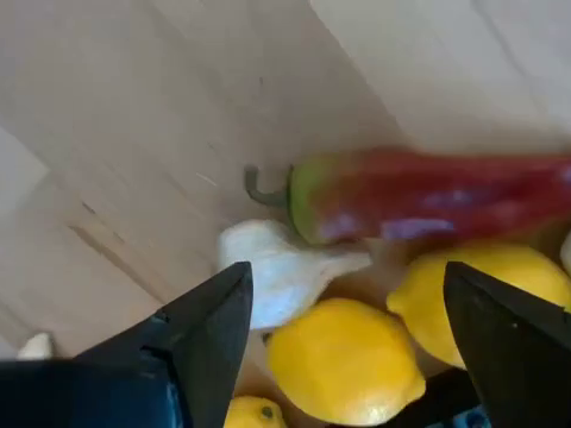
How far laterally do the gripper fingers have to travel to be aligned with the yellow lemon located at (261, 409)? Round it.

left 0.04 m

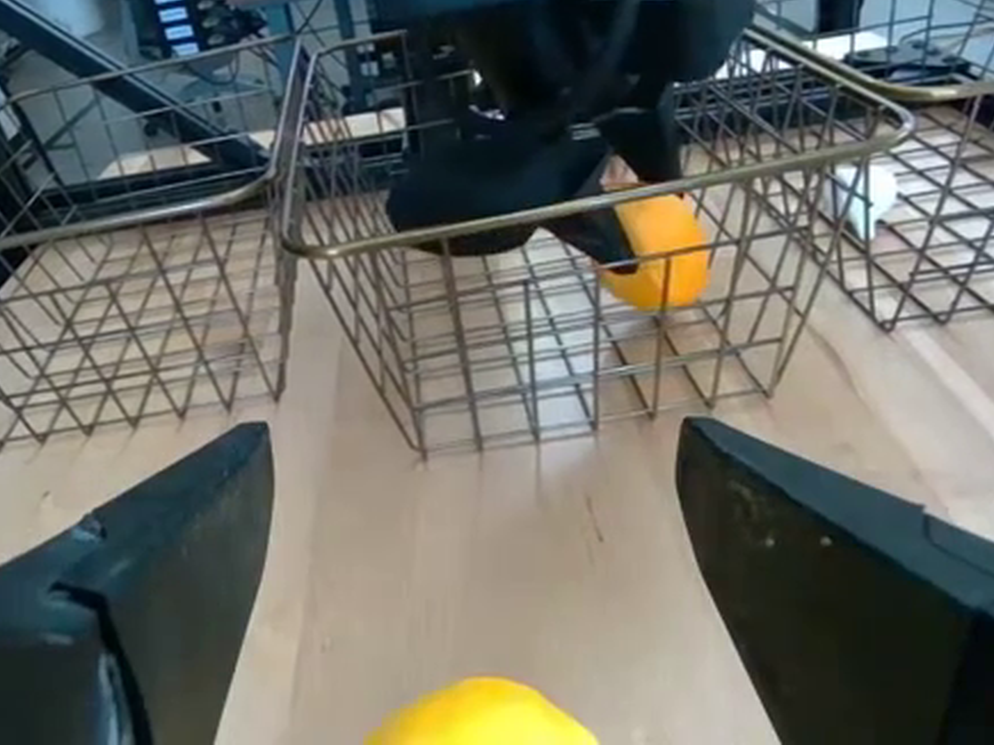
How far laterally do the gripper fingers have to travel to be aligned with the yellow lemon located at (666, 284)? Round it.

right 0.11 m

